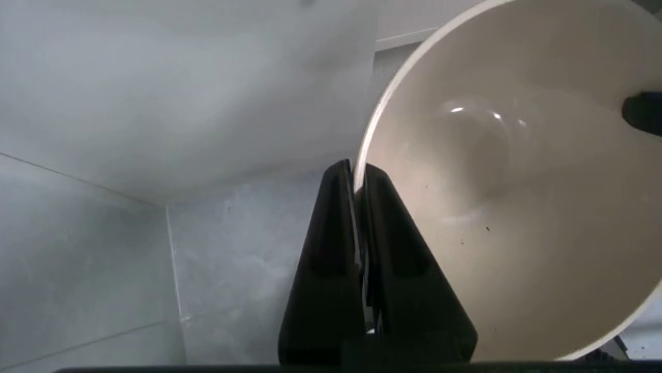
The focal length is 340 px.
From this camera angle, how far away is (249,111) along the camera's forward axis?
0.382 m

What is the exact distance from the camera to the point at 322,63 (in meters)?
0.329

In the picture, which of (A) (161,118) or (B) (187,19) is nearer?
(B) (187,19)

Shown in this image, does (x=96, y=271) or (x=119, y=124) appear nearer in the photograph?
(x=119, y=124)

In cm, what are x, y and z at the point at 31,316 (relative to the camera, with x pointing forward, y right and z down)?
(36.9, -32.6, 13.8)

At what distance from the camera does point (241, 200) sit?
722 millimetres

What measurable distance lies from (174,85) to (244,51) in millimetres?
75

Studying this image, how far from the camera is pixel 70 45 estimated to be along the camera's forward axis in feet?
0.758

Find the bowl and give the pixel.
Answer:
(497, 165)

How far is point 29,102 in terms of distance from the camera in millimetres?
278

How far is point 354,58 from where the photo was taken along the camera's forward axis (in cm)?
33.4

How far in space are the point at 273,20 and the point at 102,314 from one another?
18.34 inches

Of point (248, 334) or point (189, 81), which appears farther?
point (248, 334)

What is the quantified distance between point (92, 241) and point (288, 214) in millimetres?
343

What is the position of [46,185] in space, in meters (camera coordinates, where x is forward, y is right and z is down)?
(0.420, -0.354, -0.006)

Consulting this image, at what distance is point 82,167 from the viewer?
41.4cm

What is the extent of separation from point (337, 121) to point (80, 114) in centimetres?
29.2

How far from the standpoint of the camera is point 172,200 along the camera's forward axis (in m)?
0.635
